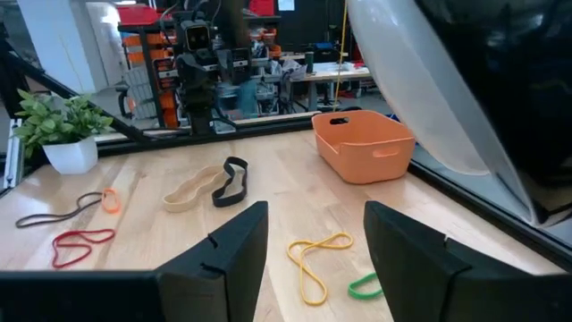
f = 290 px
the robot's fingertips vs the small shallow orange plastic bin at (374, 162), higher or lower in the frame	lower
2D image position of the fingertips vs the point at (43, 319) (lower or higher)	higher
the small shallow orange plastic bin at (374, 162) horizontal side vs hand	right
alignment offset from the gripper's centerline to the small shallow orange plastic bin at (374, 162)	right: 12.7 centimetres / down: 10.6 centimetres
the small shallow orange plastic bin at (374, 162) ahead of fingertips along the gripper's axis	33.9 centimetres
